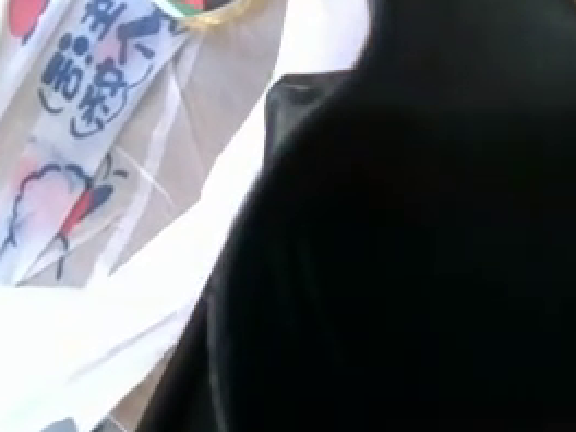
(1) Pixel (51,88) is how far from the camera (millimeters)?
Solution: About 369mm.
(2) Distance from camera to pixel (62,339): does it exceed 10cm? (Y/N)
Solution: Y.
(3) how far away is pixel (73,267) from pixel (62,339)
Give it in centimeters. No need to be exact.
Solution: About 11cm.
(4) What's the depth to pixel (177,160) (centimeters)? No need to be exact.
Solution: About 32cm.
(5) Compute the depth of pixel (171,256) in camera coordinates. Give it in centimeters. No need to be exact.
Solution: About 23cm.
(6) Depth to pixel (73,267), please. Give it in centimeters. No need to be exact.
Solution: About 34cm.
